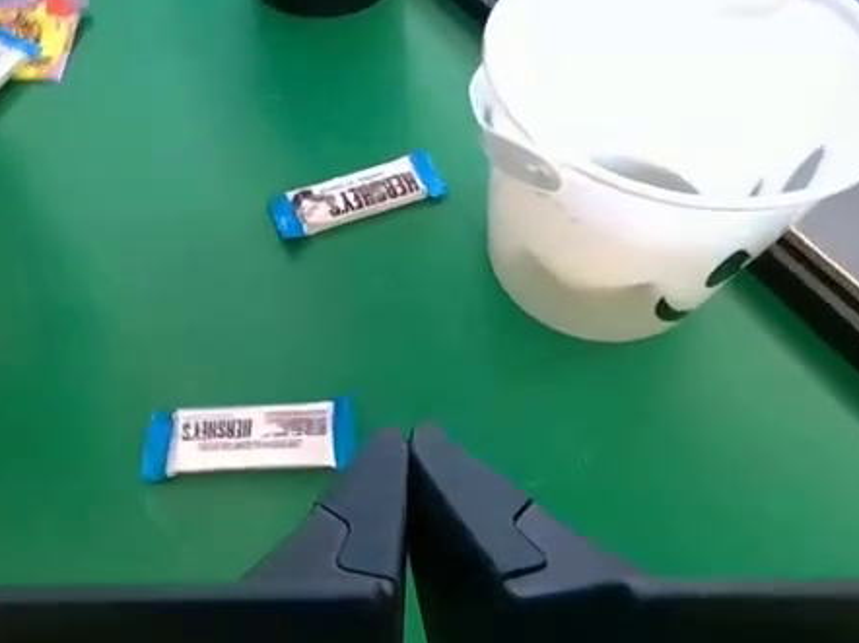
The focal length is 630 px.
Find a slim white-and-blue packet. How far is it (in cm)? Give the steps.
Position in the image: (253, 438)
Edges: (142, 447), (353, 432)
Size in the image = √((353 − 142)² + (447 − 432)²) = 212 px
True size ≈ 9.3 cm
Depth = focal length × true size ÷ size in the image = 630 × 9.3 ÷ 212 = 27.6 cm
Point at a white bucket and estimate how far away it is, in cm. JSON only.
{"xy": [685, 109], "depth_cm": 30.5}
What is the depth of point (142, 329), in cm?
31.1
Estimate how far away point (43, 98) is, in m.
0.400
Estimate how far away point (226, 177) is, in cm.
36.1
